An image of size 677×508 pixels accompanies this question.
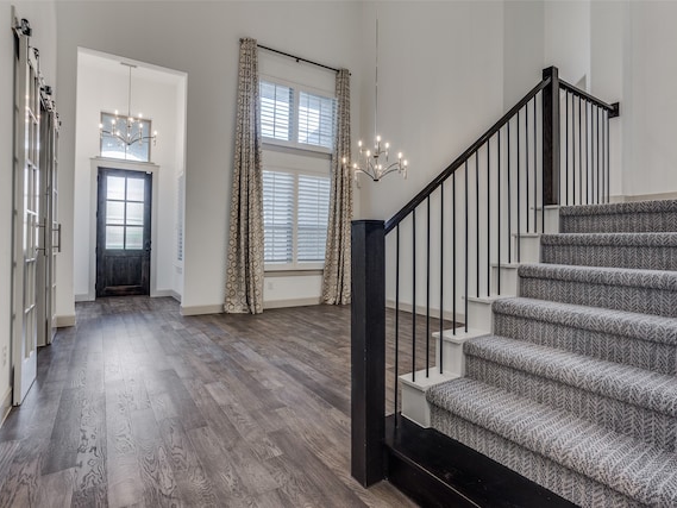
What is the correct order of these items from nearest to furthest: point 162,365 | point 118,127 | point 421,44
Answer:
1. point 162,365
2. point 421,44
3. point 118,127

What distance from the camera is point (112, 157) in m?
6.83

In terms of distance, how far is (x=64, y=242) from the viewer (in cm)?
449

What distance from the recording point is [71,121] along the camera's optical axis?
4.56 metres

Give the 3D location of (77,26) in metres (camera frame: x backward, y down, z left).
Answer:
(-4.61, -2.76, 3.16)

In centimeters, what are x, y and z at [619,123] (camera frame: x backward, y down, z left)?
(-370, -131, -280)

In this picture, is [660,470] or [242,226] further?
[242,226]

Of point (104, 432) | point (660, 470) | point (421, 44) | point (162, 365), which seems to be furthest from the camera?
point (421, 44)

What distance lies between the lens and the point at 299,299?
6198mm

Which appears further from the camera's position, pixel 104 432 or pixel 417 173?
pixel 417 173

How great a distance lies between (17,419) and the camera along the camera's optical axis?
2.18m

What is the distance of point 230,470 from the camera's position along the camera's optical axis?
1706 millimetres

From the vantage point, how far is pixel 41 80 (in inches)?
120

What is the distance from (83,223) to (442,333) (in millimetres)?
6958

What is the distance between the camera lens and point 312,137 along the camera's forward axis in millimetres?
6300

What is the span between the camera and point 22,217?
2407mm

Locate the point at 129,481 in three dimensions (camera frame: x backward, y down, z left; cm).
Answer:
(-163, 98, 90)

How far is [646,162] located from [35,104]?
5.28 metres

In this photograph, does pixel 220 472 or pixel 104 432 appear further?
pixel 104 432

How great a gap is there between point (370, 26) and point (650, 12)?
4.17 metres

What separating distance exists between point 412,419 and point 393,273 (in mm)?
4119

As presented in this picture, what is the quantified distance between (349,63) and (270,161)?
2376mm

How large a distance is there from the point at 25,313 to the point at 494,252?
4.33 metres
